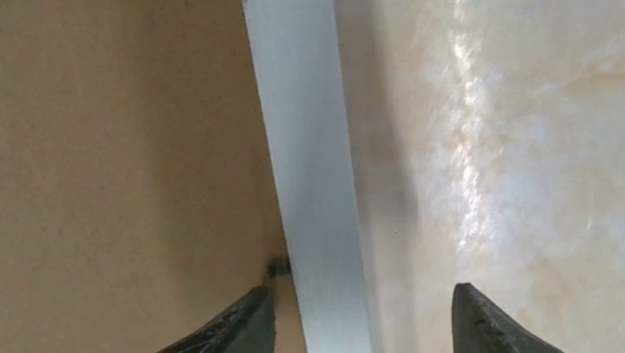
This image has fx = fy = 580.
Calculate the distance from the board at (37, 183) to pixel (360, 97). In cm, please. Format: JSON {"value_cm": 8.6}
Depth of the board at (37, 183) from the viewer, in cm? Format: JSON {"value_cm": 15.6}
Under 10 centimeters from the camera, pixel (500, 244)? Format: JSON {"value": false}
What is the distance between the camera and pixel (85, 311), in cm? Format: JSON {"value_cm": 17.2}
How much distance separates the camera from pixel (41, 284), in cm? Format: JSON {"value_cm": 16.8}
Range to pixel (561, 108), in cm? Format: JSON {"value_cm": 15.3}
